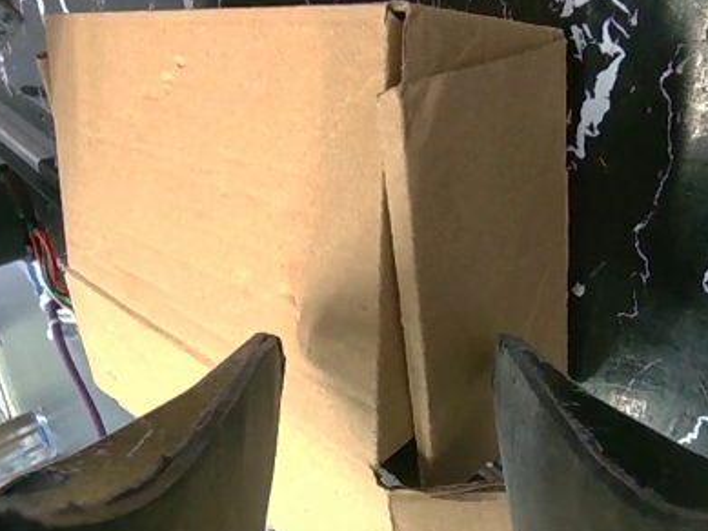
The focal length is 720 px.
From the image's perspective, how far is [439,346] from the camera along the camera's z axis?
0.462 ft

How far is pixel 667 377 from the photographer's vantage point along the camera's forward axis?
16.0 cm

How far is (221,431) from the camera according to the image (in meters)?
0.098

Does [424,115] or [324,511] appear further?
[324,511]

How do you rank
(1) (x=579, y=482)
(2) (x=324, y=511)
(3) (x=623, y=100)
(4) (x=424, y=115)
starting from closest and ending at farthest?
(1) (x=579, y=482) < (4) (x=424, y=115) < (3) (x=623, y=100) < (2) (x=324, y=511)

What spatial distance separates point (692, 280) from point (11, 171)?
0.456m

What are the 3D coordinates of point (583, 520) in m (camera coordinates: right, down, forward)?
(0.026, 0.029, 0.080)

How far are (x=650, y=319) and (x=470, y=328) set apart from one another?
0.148 ft

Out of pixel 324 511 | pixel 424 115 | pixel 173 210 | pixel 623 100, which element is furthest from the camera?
pixel 173 210

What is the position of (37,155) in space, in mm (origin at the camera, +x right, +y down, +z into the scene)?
(-203, -71, 469)

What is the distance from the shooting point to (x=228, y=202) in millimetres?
172

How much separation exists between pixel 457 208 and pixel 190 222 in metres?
0.083

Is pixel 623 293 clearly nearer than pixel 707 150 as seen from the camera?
No

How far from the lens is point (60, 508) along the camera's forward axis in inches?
2.51

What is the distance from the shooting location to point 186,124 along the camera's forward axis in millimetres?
180

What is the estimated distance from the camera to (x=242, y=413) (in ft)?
0.364

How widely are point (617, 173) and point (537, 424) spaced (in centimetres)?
7.2

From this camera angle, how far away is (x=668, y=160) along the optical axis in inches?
5.60

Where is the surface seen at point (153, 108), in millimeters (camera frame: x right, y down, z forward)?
(-53, -42, 193)

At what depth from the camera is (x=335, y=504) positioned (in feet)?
0.546
